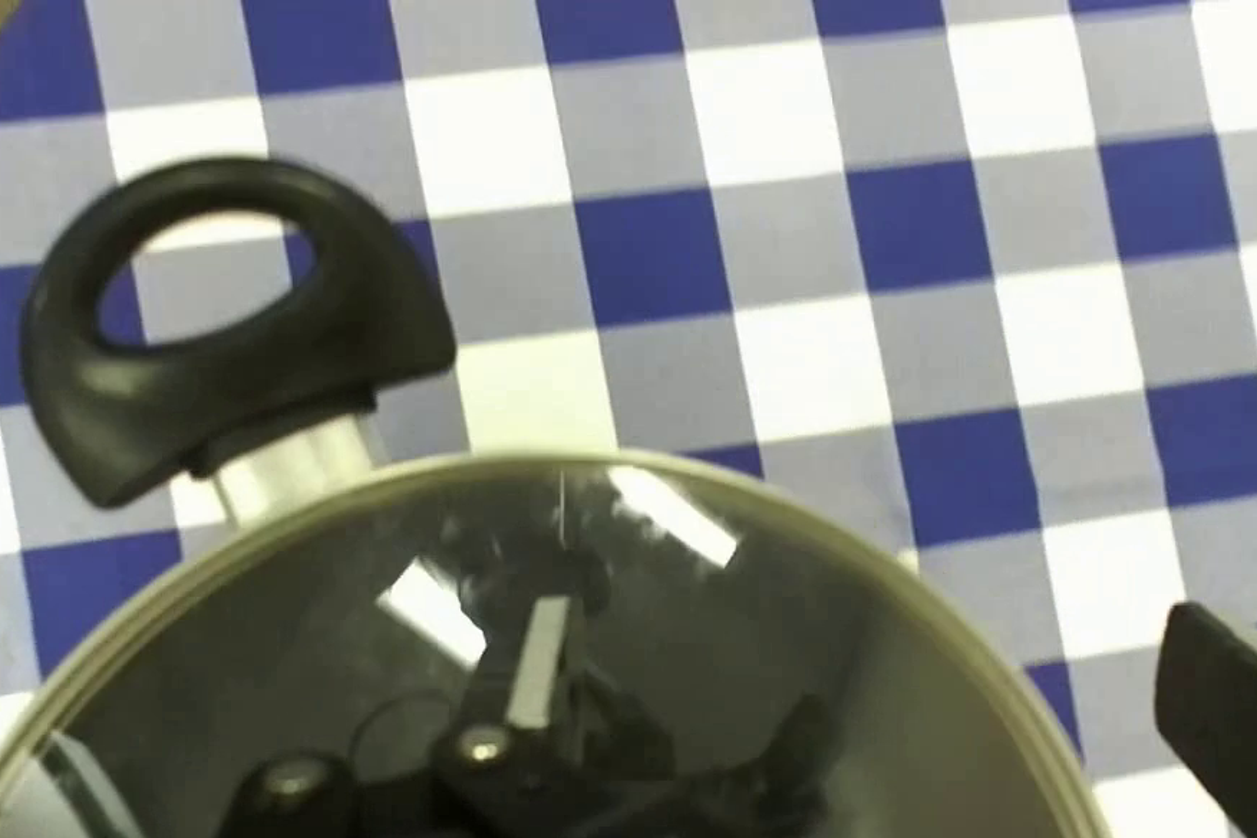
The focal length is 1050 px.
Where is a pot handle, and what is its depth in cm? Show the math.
Pixel: (236, 379)
Opposite edges: (21, 385), (406, 233)
Apparent span = √((406 - 21)² + (385 - 233)²) = 414 px
Actual span ≈ 8.2 cm
Distance = focal length × actual span / apparent span = 1050 × 8.2 / 414 = 20.8 cm
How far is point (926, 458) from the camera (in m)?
0.34
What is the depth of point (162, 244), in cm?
31.5
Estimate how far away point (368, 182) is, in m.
0.32
